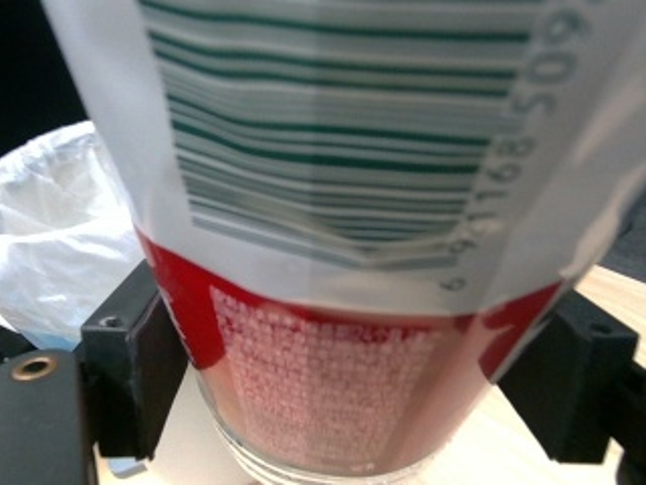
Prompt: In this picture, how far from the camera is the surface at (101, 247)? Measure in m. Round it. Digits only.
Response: 0.18

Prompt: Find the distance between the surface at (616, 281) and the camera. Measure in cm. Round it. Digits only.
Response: 44

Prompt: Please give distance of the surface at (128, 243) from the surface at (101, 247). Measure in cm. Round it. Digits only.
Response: 1

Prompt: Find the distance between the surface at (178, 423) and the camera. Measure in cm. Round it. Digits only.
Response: 36

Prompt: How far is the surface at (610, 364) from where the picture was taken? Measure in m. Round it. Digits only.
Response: 0.07

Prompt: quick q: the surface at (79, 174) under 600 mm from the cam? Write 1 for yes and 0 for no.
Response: 1

